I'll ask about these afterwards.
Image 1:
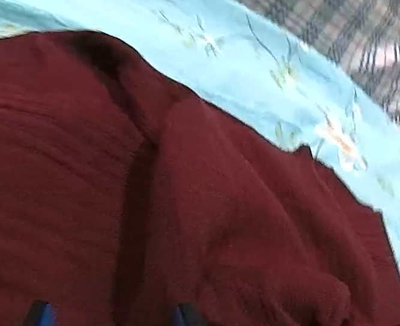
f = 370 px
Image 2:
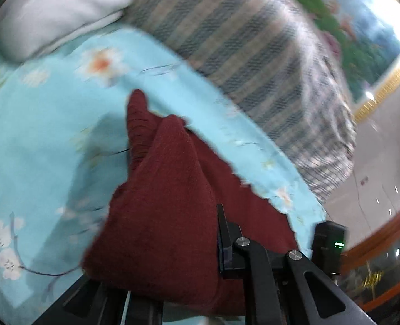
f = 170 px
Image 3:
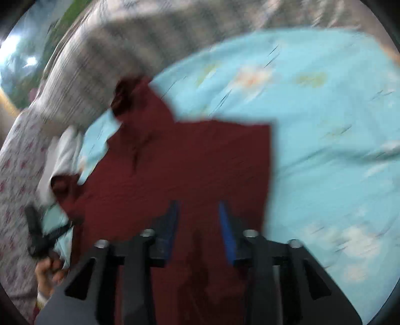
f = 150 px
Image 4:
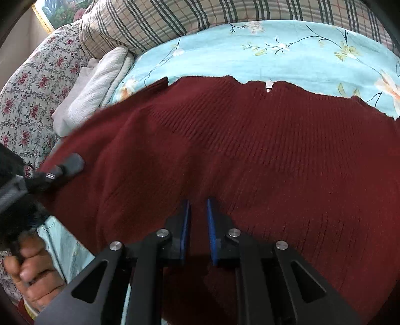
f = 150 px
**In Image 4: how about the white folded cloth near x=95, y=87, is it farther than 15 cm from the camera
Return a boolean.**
true

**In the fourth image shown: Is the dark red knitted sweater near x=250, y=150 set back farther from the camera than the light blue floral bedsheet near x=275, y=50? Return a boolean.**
false

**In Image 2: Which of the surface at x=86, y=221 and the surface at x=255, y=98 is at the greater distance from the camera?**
the surface at x=255, y=98

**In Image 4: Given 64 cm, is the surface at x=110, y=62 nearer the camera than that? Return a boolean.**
true

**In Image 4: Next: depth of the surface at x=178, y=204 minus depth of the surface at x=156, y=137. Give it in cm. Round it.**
-3 cm

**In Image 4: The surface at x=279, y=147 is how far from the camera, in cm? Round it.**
11 cm

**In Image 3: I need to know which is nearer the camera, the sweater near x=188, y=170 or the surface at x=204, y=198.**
the surface at x=204, y=198

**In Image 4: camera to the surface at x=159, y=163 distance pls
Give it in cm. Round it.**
13 cm

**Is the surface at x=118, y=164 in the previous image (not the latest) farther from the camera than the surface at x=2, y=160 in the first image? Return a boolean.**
true

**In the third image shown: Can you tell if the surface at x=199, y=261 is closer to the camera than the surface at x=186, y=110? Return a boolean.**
true

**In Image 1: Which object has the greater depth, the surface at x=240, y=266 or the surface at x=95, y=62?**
the surface at x=95, y=62

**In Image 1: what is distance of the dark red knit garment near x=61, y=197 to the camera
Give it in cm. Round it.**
18 cm

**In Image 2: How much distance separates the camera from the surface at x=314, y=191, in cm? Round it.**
76 cm

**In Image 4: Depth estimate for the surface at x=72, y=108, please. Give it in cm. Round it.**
32 cm

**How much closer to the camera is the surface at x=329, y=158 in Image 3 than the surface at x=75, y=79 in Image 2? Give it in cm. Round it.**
7 cm

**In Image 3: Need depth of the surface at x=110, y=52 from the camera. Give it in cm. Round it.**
30 cm

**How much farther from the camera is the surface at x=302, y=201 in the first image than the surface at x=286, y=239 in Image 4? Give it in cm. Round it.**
19 cm

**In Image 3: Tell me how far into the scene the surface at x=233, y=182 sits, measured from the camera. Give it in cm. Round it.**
16 cm

